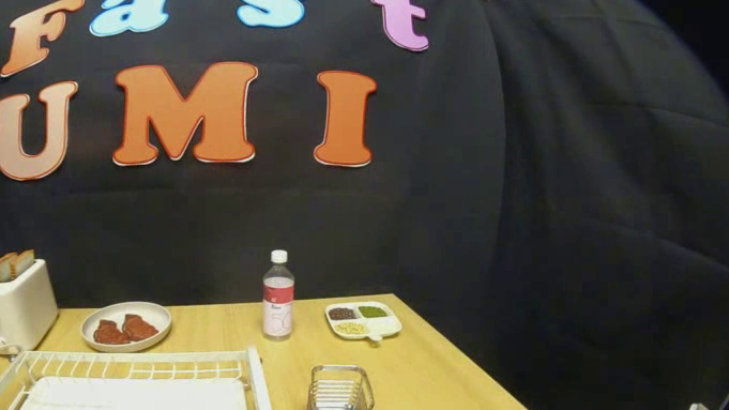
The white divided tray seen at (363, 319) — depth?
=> about 27.6 inches
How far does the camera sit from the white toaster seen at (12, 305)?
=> about 13.7 inches
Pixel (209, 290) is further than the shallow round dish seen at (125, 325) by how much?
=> about 10.6 inches
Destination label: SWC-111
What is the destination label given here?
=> SWC-111
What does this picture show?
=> A wooden table holds a toaster with bread, a dish of dark reddish-brown food, a bottle, a divided dish, a white rack and a small metal basket, with large colourful letters on a black backdrop behind it.
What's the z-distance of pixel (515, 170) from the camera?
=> about 39.5 inches
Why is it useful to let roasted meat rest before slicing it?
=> Resting helps the meat keep more of its juices when it is cut.
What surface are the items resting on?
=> They are on a light wooden table.
